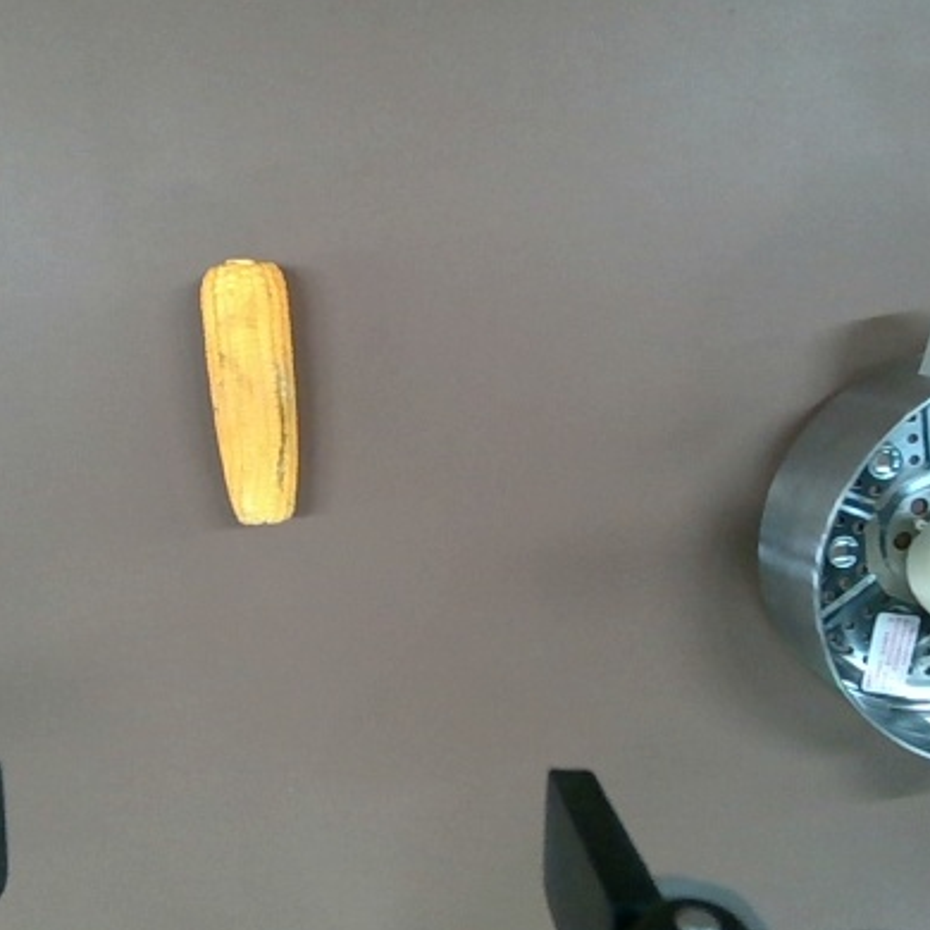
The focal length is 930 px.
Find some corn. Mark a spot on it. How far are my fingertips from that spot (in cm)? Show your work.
Where the fingertips would meet: pixel (283, 790), depth ≈ 16.4 cm
Corn: pixel (246, 306), depth ≈ 51.9 cm
Ahead = object depth - fingertip depth = 51.9 - 16.4 = 35.5 cm
Right of the fingertips ≈ -4.4 cm
Down from the fingertips ≈ -14.3 cm
Distance = √(ahead² + right² + down²) = √(35.5² + (-4.4)² + (-14.3)²) = 38.5 cm
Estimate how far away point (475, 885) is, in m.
0.639
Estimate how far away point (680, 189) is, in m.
0.545
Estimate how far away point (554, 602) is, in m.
0.597
